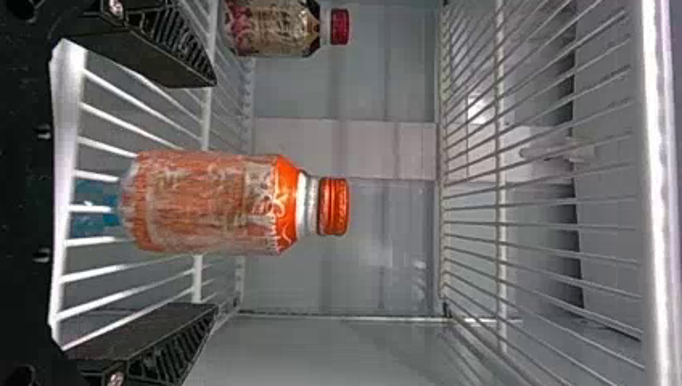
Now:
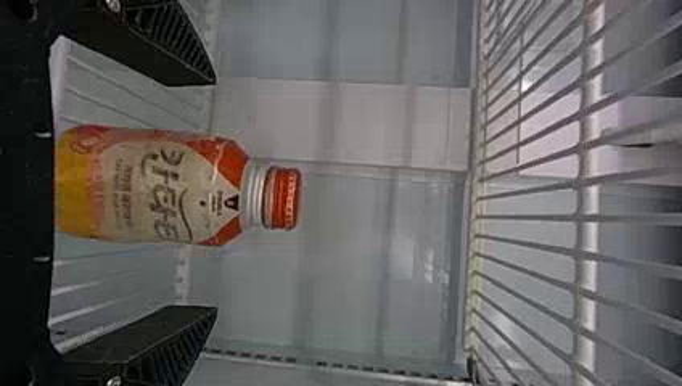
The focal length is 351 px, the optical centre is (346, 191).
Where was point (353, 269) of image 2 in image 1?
[361, 251]
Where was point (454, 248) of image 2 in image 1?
[430, 232]
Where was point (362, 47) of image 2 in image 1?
[360, 95]
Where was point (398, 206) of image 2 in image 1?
[390, 206]
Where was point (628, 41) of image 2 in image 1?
[533, 90]
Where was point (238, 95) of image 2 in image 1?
[273, 131]
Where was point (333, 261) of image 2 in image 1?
[347, 247]
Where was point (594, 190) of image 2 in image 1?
[503, 191]
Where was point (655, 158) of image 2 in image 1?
[551, 167]
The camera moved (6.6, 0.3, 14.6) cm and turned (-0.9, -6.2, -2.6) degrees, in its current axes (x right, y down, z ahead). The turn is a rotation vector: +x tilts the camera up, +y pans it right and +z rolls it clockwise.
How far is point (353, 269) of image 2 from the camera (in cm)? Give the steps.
Match in image 1: (361, 251)
Lens distortion: small
With the camera's turn undone = (361, 251) rotated by (0.9, 6.2, 2.6) degrees = (397, 247)
Parallax in x = 397 - 353 = 44 px
Pixels from centre = 397 - 346 = 51 px
Depth = (focal length × move right - pixels from centre × move ahead) / parallax = (351 × 6.6 - 51 × 14.6) / 44 = (2316.6 - 744.6) / 44 = 1572 / 44 = 35.7 cm
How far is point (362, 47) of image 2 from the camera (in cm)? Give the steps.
Match in image 1: (360, 95)
Lens distortion: small
With the camera's turn undone = (360, 95) rotated by (0.9, 6.2, 2.6) degrees = (403, 90)
Parallax in y = 90 - 47 = 43 px
Pixels from centre = 90 - 191 = -101 px
Depth = (focal length × move down - pixels from centre × move ahead) / parallax = (351 × 0.3 - (-101) × 14.6) / 43 = (105.3 - (-1474.6)) / 43 = 1579.9 / 43 = 36.7 cm
